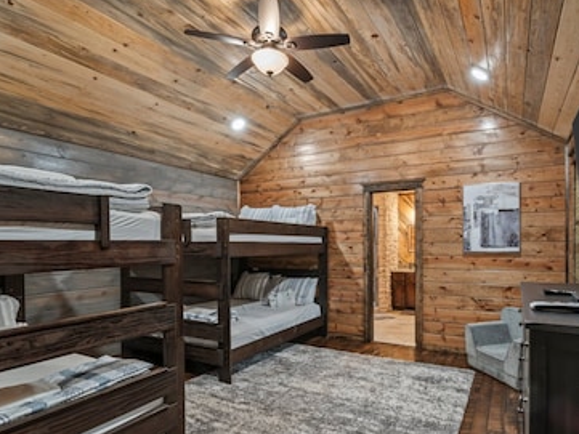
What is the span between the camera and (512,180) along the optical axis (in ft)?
12.6

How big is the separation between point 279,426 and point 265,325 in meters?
1.38

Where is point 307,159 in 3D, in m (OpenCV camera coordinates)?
(0.27, -0.74, 5.19)

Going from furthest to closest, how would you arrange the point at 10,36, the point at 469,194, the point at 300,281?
the point at 300,281 → the point at 469,194 → the point at 10,36

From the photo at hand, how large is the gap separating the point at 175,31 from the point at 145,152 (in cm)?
155

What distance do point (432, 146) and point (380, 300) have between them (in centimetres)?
365

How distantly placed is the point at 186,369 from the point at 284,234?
1659mm

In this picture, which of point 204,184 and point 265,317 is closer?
point 265,317

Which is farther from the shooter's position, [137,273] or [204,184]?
[204,184]

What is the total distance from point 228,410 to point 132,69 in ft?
9.23

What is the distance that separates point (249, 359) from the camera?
3914 mm

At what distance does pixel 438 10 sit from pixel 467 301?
288 cm

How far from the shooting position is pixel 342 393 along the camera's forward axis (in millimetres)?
3005

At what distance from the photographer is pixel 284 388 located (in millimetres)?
3141

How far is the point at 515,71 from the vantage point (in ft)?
9.34

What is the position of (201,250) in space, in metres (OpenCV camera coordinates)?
(-0.76, 0.32, 3.49)

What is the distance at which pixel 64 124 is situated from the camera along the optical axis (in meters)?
3.56

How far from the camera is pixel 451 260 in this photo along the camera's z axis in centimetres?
414

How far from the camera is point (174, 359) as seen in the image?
87.7 inches

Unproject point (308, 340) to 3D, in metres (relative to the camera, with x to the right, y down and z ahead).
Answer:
(0.26, 1.56, 4.73)

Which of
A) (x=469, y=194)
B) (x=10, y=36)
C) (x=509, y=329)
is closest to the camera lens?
(x=10, y=36)

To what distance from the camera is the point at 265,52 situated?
271 cm

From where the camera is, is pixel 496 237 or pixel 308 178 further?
pixel 308 178
